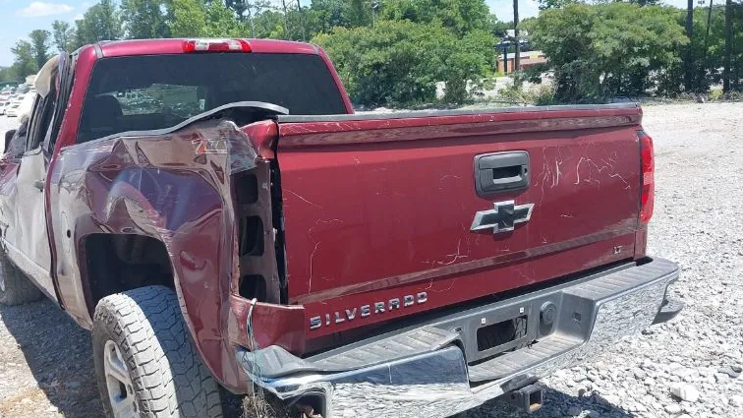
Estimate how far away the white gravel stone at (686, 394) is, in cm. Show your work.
Endpoints: (670, 390), (699, 395)
True span ≈ 15.8 cm
Apparent span = √((699 − 670)² + (395 − 390)²) = 29 px
Focal length ≈ 700 px
Depth = focal length × true span / apparent span = 700 × 15.8 / 29 = 381.4 cm
